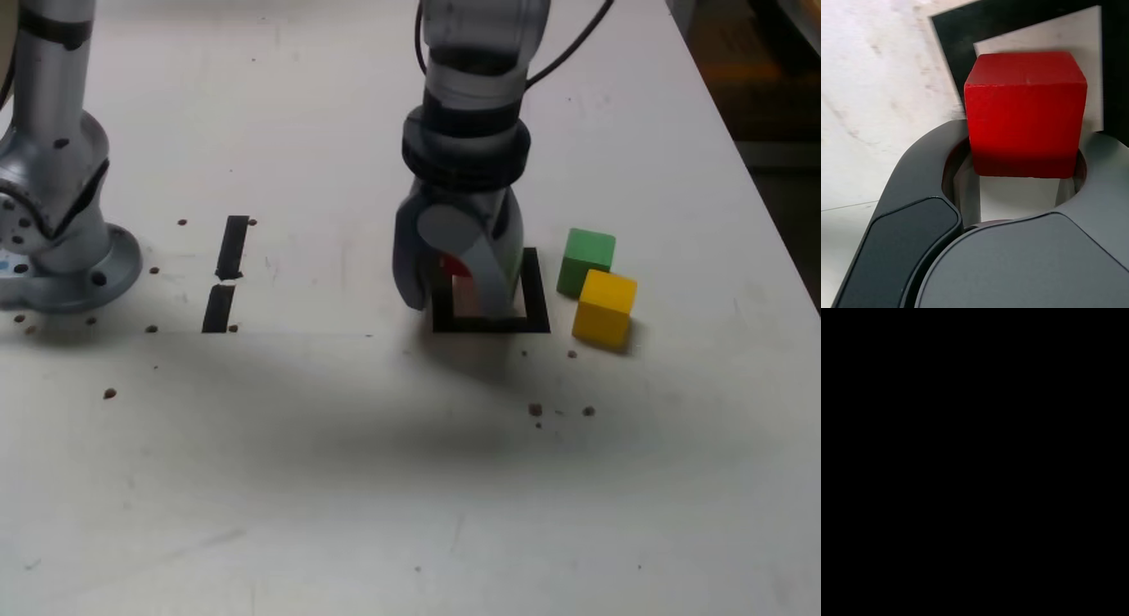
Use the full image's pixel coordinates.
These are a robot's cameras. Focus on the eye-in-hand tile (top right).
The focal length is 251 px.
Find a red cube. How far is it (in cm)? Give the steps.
Position in the image: (1024, 114)
Opposite edges: (966, 114), (1083, 114)
Size in pixels = 1083 − 966 = 117 px
Physical size ≈ 4.0 cm
Distance = focal length × physical size / size in pixels = 251 × 4.0 / 117 = 8.6 cm
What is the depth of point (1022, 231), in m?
0.063
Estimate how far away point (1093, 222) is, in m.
0.063
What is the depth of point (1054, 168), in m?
0.095
